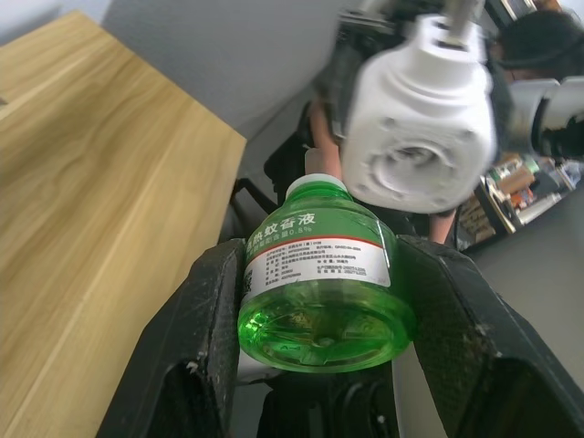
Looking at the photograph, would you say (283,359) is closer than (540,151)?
Yes

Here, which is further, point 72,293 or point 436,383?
point 72,293

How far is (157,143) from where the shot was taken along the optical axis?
50.3 centimetres

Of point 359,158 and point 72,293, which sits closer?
point 359,158

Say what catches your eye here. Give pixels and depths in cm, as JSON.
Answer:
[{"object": "bottle", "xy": [319, 284], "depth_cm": 7.3}]

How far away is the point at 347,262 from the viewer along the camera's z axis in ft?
0.250

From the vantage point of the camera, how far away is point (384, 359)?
0.090 metres

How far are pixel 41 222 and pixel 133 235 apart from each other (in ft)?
0.296

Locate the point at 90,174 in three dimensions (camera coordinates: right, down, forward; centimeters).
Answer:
(-22.8, -5.1, 40.8)

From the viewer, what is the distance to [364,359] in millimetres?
90

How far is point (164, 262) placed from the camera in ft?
1.373

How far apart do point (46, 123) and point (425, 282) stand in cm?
45.8

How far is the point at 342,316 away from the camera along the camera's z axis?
2.98 inches

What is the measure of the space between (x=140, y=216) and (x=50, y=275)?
0.121m

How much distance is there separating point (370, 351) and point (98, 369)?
0.316 metres

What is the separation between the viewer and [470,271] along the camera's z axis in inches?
2.77

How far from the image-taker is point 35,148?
1.237ft

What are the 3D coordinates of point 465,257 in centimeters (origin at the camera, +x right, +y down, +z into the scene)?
(3.7, 0.8, 7.5)
